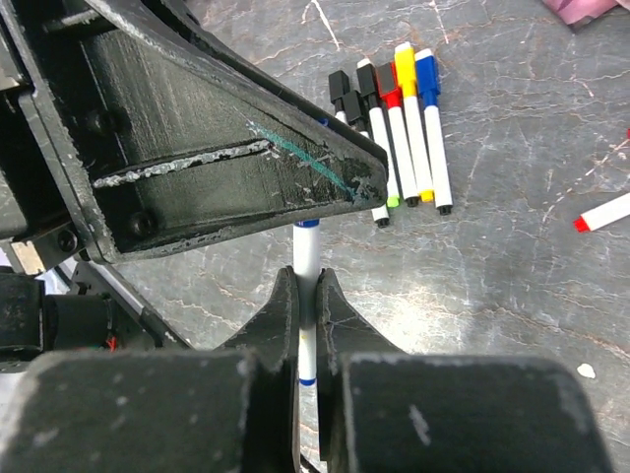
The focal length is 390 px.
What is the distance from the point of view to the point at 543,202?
0.699ft

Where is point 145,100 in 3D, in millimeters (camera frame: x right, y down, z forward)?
(-46, -37, 103)

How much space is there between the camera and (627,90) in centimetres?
19.9

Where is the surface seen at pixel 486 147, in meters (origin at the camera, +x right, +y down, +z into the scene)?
(0.105, -0.055, 0.234)

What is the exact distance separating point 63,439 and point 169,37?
91 millimetres

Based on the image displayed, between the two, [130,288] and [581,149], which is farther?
[130,288]

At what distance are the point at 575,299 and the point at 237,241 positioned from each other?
0.251 metres

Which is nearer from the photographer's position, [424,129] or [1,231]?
[1,231]

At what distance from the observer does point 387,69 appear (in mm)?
267

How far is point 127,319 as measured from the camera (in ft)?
1.315

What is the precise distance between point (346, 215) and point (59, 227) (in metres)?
0.202

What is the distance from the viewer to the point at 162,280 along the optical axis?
0.395 metres

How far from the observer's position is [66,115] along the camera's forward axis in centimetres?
9.5

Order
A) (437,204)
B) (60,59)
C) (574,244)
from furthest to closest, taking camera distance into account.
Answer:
(437,204) → (574,244) → (60,59)

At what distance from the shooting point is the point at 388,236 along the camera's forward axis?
262 millimetres

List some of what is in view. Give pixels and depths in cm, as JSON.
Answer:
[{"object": "barrel", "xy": [306, 246], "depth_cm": 12.5}]

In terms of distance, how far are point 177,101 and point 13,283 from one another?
1.102 ft

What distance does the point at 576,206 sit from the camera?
0.670 ft
